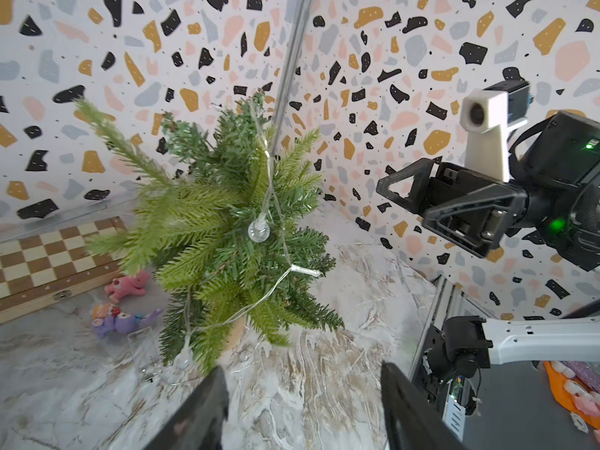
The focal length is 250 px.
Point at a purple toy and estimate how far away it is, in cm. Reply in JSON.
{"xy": [123, 322], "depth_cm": 39.4}
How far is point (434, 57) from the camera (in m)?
0.61
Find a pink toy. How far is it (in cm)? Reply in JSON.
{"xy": [126, 285], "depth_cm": 43.5}
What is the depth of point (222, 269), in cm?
22.0
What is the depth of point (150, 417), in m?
0.35
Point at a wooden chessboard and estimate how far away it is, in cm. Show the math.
Position in the image: (14, 277)
Edge pixels: (26, 237), (42, 307)
Apparent span = √((42 - 26)² + (307 - 237)²) = 72 px
Physical span ≈ 12.0 cm
Distance = focal length × physical span / apparent span = 250 × 12.0 / 72 = 41.7 cm
